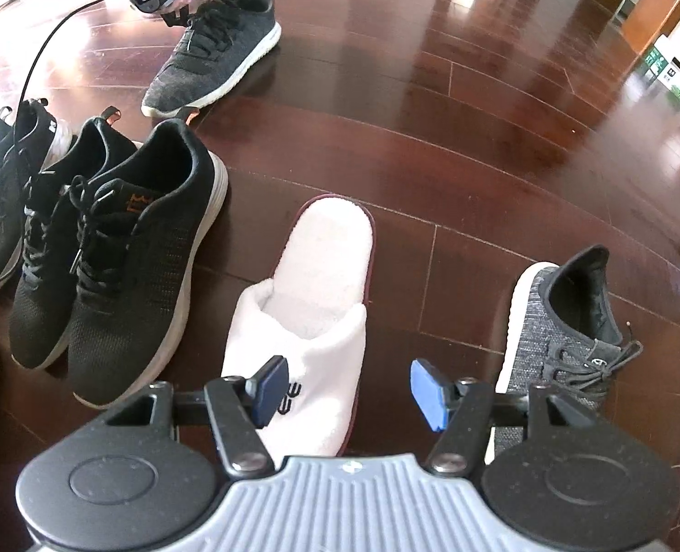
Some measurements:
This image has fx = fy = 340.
1. How far off is the point at x=510, y=154 from whoever took this picture?
(A) 41.4 cm
(B) 8.7 cm
(C) 90.2 cm
(D) 19.0 cm
A
2. Figure out whether the point at x=614, y=386 or the point at x=579, y=225 is nearer the camera.
(A) the point at x=579, y=225
(B) the point at x=614, y=386
B
3. The point at x=510, y=154 and the point at x=390, y=433: distance?
(A) 68.4 cm
(B) 39.5 cm
B
4. depth of the point at x=390, y=433
(A) 166.7 cm
(B) 27.0 cm
(C) 49.5 cm
(D) 90.9 cm
B
5. Roughly how far is the point at x=386, y=277 from the point at x=374, y=222 in the actual scene?
(A) 3.2 cm
(B) 5.6 cm
(C) 1.8 cm
(D) 10.0 cm
B
6. How far into the scene is the point at x=536, y=147, counting from the camera?
(A) 21.5 cm
(B) 42.9 cm
(C) 10.8 cm
B
7. Is the point at x=386, y=277 less than 80 cm from the camera?
(A) Yes
(B) No
A
